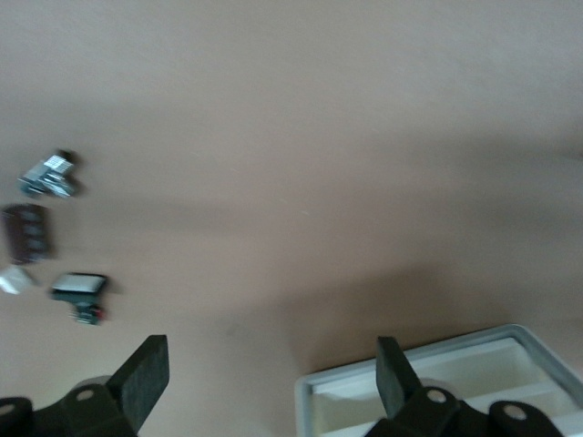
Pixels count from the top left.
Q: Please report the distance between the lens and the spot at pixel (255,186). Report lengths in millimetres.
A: 367 mm
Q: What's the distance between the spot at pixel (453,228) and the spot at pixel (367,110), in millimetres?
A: 159 mm
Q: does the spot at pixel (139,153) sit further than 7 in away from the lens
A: Yes
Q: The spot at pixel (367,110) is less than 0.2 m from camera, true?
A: No
